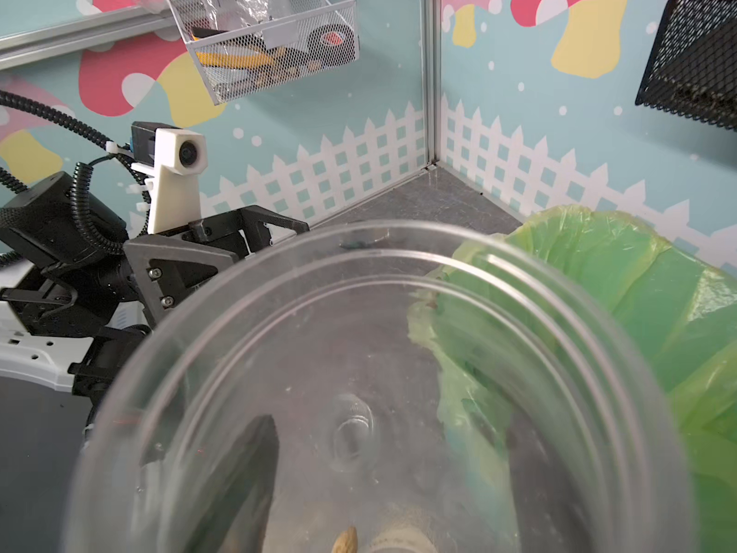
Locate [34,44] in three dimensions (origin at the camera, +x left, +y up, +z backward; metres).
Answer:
(0.460, 0.299, -0.443)

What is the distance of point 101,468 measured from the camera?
0.243ft

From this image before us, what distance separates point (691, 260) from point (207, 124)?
73.2cm

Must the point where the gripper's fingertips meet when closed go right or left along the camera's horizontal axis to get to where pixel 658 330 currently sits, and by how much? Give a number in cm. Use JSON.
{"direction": "right", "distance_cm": 24.5}

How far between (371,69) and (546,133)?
15.76 inches

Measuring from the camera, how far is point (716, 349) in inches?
8.69

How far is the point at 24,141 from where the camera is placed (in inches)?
20.12

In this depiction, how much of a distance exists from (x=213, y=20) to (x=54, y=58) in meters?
0.238

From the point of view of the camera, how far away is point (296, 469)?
10.9 cm

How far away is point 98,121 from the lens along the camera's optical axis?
535mm

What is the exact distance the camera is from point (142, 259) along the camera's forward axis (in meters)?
0.225

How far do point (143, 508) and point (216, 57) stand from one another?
0.519 metres

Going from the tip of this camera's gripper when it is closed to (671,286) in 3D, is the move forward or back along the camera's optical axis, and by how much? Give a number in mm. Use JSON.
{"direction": "forward", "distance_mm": 151}

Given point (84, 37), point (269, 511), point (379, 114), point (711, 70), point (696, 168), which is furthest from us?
point (379, 114)

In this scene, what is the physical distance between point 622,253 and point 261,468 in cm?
33.0

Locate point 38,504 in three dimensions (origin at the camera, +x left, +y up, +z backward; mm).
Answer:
(461, -297, -466)

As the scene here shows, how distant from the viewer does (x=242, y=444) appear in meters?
0.143

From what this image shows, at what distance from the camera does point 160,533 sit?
0.262 feet

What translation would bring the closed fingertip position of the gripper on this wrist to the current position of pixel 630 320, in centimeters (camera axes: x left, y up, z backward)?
(-23.8, 1.0, -17.8)

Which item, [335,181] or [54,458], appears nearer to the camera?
[54,458]

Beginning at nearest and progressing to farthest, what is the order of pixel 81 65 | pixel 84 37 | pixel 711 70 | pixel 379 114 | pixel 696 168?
pixel 711 70
pixel 696 168
pixel 84 37
pixel 81 65
pixel 379 114

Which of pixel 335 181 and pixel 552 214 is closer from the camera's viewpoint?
pixel 552 214

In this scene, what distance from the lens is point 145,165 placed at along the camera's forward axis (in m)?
0.266

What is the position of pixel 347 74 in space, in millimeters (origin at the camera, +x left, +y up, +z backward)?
(46, 415, -673)

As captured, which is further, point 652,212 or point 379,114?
point 379,114

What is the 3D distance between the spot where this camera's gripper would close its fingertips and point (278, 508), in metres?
0.037

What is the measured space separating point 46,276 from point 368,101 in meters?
0.659
